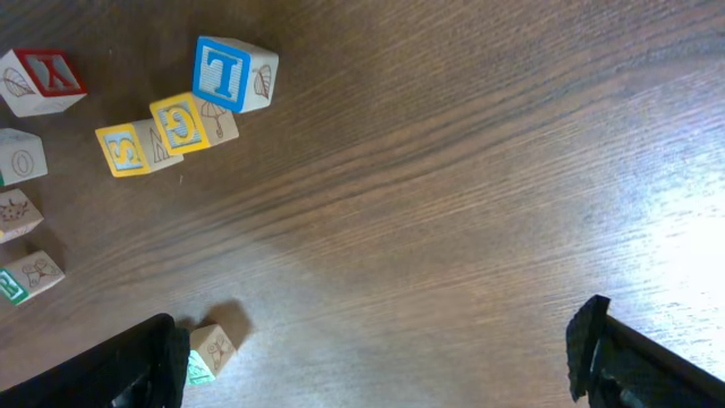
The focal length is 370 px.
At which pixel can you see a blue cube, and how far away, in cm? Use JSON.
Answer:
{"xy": [232, 70], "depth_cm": 18.6}

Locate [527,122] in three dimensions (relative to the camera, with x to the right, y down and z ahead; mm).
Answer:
(85, -41, 186)

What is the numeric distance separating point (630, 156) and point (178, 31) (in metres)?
0.258

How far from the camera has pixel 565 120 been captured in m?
0.181

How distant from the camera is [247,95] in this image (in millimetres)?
191

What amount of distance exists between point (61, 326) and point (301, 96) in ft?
1.158

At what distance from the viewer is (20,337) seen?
15.24 inches

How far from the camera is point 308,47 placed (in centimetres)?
20.2

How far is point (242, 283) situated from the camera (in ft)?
0.905

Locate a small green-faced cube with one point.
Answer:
(210, 350)

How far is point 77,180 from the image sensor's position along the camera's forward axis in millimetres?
285

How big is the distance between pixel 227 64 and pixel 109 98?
12.2 centimetres

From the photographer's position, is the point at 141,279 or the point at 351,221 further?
the point at 141,279

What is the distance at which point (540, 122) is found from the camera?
0.185m

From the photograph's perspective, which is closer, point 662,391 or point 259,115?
point 662,391

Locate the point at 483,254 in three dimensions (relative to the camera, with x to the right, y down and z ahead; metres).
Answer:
(0.073, 0.031, 0.217)

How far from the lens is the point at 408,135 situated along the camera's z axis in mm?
204

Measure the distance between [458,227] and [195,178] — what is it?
0.584 ft
